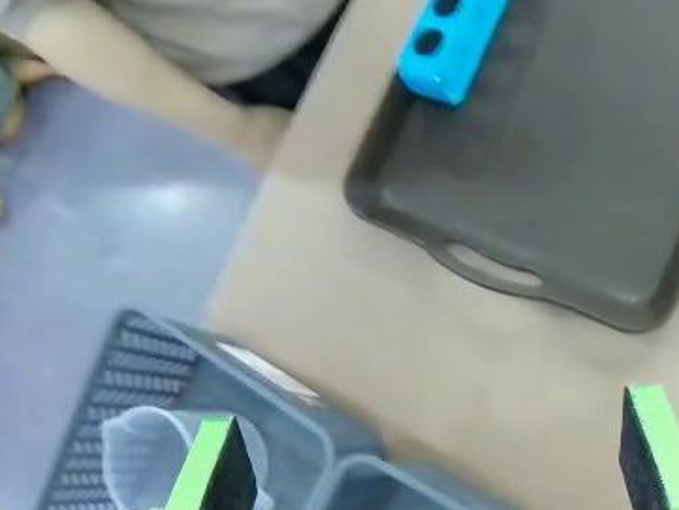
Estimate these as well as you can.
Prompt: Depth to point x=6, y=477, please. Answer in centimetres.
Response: 196.9cm

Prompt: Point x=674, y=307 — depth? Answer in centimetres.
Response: 44.6cm

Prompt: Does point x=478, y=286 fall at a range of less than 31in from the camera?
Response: yes

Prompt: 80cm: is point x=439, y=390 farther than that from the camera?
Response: no

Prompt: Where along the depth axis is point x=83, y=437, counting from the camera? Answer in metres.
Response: 0.542m

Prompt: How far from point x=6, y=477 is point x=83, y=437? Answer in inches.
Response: 69.5in

